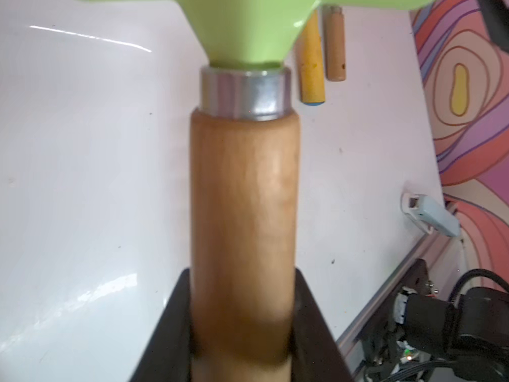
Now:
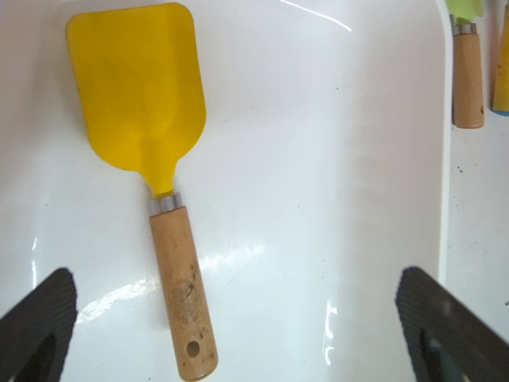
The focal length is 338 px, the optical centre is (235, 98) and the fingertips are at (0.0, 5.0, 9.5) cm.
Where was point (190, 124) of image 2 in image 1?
out of view
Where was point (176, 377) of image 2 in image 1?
out of view
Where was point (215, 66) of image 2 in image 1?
out of view
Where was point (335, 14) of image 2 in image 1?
[129, 38]
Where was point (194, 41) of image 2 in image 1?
out of view
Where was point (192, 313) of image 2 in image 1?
out of view
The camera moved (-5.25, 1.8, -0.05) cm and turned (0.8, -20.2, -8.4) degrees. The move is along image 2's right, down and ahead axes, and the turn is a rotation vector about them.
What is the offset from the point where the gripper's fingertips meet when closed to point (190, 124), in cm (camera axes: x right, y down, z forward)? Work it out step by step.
Match in image 1: out of view, so can't triangulate
Estimated depth ≈ 19.9 cm
Right of the camera = (x − centre x) × depth ÷ focal length = (190 − 235) × 19.9 ÷ 338 = -2.6 cm
Down from the camera = (y − centre y) × depth ÷ focal length = (124 − 98) × 19.9 ÷ 338 = 1.5 cm
Offset = (right, down, depth) − fingertips = (-2.6, 1.5, 19.9) − (0.0, 5.0, 9.5) = (-2.6, -3.5, 10.4) cm
Between the fingers? no
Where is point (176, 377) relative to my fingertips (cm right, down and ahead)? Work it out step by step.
Match in image 1: out of view, so can't triangulate
Estimated depth ≈ 20.1 cm
Right of the camera ≈ -3.6 cm
Down from the camera ≈ 15.6 cm
Offset = (right, down, depth) − fingertips = (-3.6, 15.6, 20.1) − (0.0, 5.0, 9.5) = (-3.6, 10.6, 10.6) cm
Between the fingers? no
